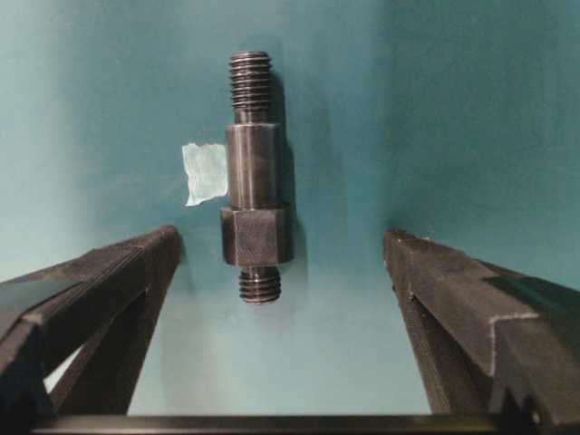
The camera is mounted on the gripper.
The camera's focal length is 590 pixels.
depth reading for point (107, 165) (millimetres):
124
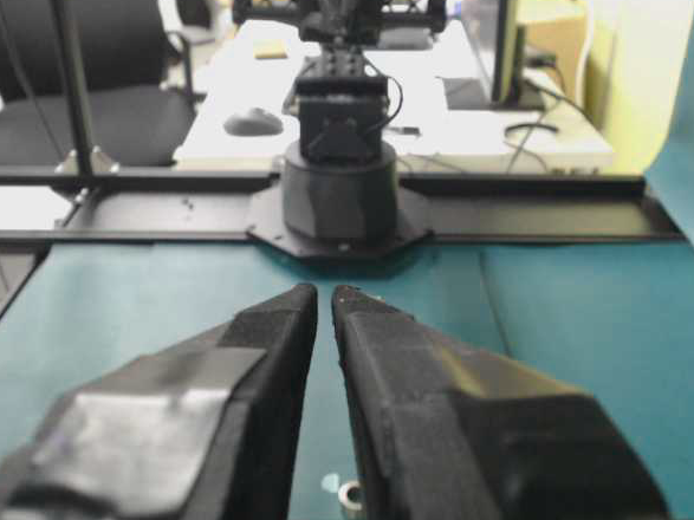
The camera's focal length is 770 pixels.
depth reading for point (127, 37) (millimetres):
1611
